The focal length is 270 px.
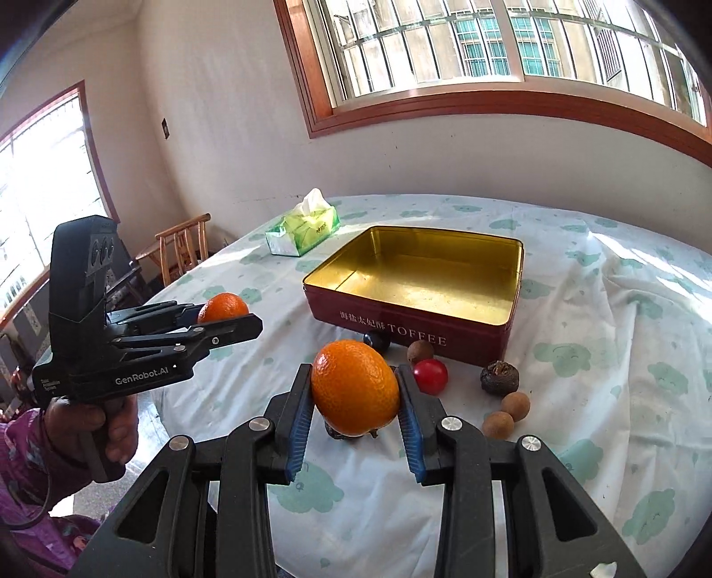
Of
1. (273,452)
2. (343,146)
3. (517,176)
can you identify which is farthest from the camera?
(343,146)

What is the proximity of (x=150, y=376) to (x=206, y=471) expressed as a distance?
0.085 metres

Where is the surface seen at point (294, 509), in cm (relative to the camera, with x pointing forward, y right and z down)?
(15.7, -4.5, 15.3)

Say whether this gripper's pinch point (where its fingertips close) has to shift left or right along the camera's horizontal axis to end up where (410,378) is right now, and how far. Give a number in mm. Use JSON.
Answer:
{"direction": "right", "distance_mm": 21}

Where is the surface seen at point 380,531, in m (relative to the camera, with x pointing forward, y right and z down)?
(0.134, 0.017, 0.152)

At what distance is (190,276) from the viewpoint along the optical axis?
590 millimetres

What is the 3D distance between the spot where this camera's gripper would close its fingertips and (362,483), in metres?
0.103

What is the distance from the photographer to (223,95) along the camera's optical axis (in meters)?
1.053

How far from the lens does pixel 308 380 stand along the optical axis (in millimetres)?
107

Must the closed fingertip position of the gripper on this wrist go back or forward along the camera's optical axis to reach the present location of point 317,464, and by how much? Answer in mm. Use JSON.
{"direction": "forward", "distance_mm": 58}

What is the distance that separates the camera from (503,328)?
0.200 meters

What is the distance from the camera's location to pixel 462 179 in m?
0.695

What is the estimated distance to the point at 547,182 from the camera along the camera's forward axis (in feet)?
1.750

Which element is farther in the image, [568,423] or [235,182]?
[235,182]

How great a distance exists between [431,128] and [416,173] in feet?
0.519

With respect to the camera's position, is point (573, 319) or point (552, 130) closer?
point (573, 319)

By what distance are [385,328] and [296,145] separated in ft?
3.414

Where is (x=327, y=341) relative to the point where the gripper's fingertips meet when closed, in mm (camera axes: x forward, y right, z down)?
(176, -32, 7)

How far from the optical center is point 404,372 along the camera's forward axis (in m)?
0.113

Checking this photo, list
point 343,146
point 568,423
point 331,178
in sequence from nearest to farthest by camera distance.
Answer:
point 568,423 < point 343,146 < point 331,178

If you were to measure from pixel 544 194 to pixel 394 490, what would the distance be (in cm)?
74.7

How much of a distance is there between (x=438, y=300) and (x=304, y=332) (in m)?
0.167

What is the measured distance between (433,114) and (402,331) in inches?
26.86

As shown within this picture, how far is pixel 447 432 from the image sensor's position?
0.242ft

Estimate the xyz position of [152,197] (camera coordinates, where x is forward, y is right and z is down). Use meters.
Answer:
(2.122, -2.100, -1.093)

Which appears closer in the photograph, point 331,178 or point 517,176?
point 517,176

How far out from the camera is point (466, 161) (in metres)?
0.654
